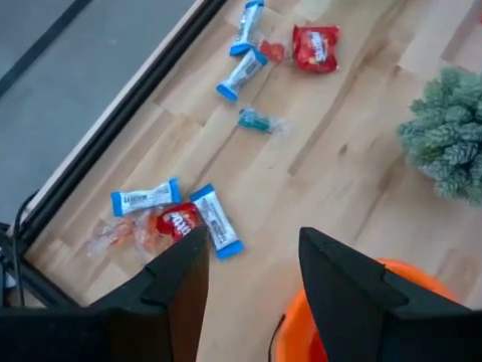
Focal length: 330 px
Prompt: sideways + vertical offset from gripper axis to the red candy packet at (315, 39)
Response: right: 11.8 cm; up: 9.2 cm

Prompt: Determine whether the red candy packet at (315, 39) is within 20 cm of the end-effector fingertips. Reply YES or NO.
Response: NO

